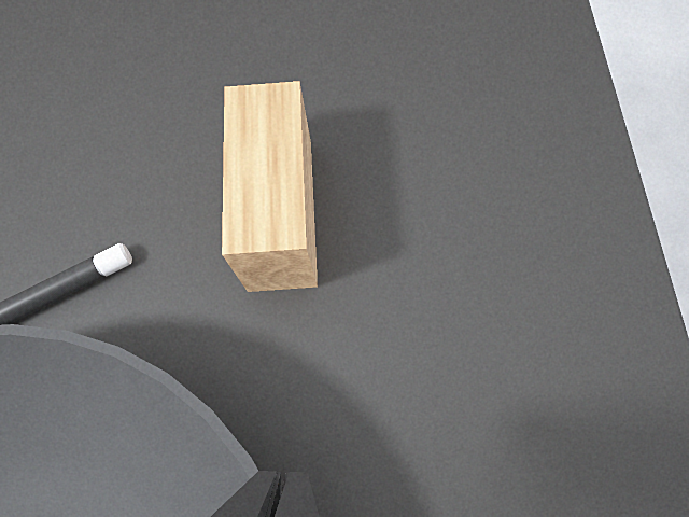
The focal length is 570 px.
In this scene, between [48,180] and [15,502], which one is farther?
[48,180]

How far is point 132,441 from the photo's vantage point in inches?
6.95

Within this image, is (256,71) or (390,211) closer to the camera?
(390,211)

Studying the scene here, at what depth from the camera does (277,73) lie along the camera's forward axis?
0.798 feet

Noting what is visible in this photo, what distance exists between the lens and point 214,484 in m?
0.16

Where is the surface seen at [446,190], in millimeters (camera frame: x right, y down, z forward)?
(39, -26, 221)

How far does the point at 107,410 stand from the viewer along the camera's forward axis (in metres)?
0.17

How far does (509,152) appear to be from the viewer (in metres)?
0.23

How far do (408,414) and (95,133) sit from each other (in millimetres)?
169

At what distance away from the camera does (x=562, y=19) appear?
24.7cm

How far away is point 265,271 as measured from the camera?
0.626 feet

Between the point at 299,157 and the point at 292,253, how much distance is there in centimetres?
3.2

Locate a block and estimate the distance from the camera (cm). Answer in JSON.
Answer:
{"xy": [268, 187], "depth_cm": 18.1}

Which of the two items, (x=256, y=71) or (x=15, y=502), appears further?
(x=256, y=71)

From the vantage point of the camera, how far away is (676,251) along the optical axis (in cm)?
87.4

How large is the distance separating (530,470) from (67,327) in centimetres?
16.9

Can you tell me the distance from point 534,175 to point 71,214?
182 millimetres

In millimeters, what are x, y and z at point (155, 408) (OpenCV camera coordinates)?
(-55, 44, 167)
